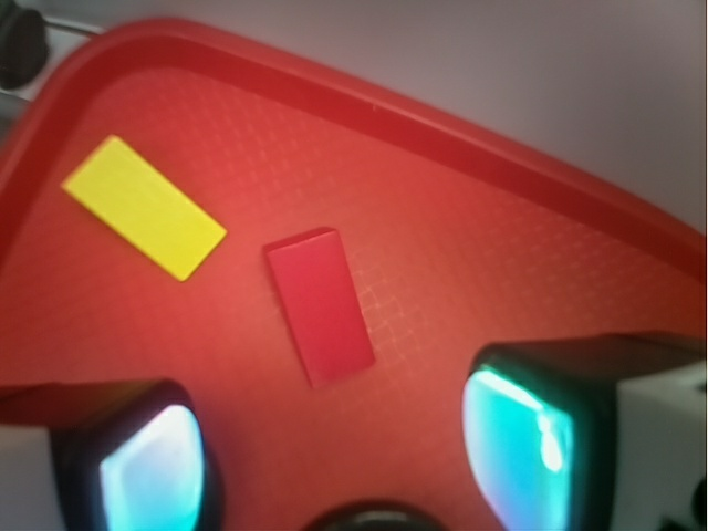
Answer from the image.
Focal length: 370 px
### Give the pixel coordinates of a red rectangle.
319,305

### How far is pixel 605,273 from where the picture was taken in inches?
6.8 inches

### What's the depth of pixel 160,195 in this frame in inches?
5.8 inches

